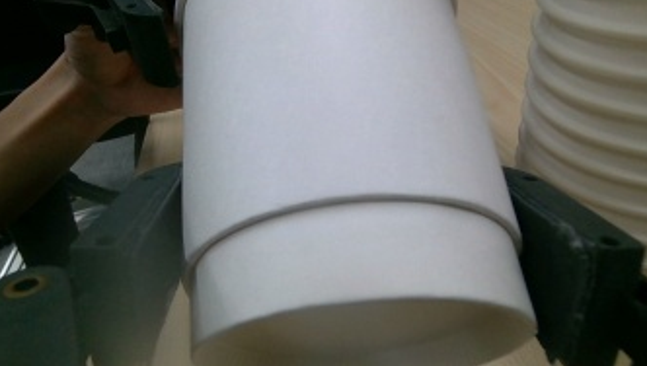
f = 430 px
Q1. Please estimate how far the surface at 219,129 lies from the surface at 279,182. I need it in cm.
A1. ~1.6 centimetres.

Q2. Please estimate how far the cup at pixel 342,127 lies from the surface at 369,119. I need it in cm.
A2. ~0.4 centimetres.

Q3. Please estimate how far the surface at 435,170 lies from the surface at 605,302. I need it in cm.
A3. ~3.4 centimetres.

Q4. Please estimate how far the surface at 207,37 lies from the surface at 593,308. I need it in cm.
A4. ~8.0 centimetres.

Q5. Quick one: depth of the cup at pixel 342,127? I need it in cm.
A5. ~6.3 centimetres.

